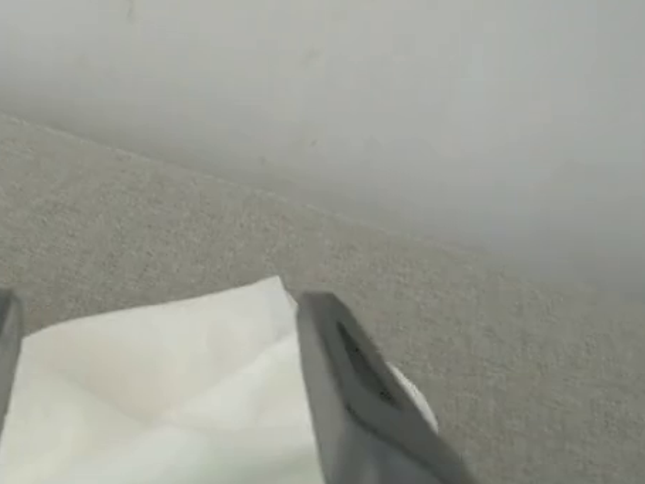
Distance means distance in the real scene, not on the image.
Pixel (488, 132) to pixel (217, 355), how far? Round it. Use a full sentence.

Measured point to point, pixel (488, 132) and pixel (217, 355) are 22cm apart.

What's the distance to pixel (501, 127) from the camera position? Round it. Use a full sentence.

From the viewpoint of this photo, pixel (501, 127) is 40cm away.

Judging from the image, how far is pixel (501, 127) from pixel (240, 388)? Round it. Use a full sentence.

The 3D distance between pixel (501, 127) and pixel (240, 388) comes to 23cm.

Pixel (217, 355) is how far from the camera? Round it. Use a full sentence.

Pixel (217, 355) sits 24cm from the camera.

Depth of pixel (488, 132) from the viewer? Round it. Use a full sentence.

The scene depth at pixel (488, 132) is 40cm.

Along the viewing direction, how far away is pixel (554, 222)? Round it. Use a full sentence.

From the lens, pixel (554, 222) is about 44cm away.

